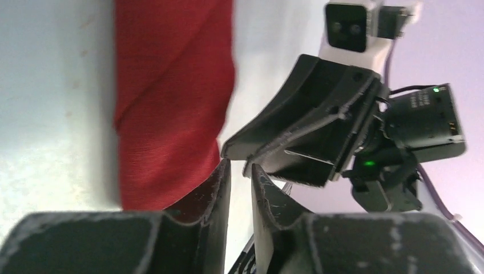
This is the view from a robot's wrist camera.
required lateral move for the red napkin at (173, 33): Left
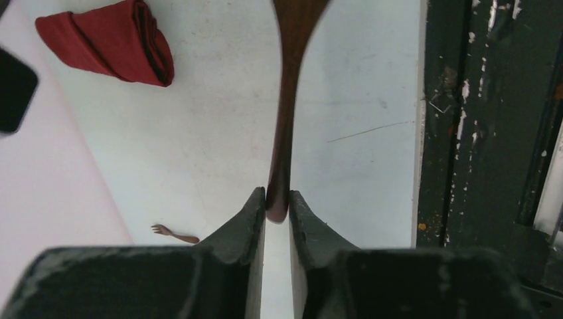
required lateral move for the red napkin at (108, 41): Left
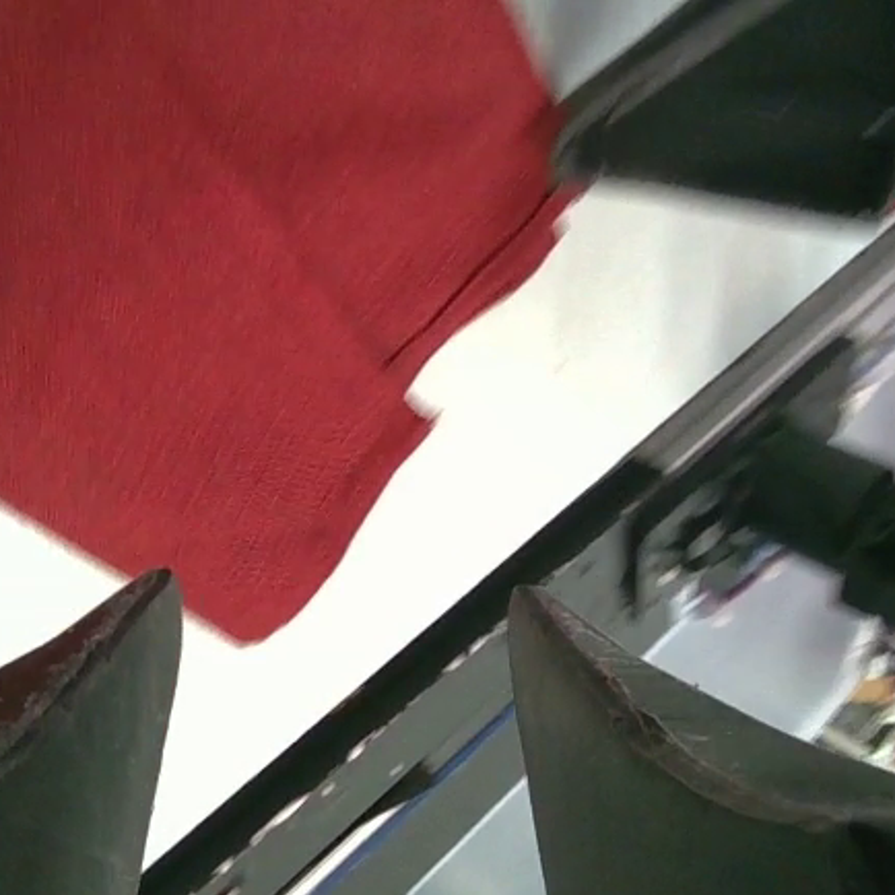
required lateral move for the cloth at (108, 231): Left
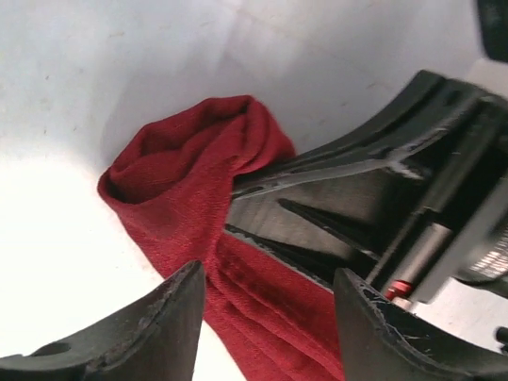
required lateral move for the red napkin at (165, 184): Left
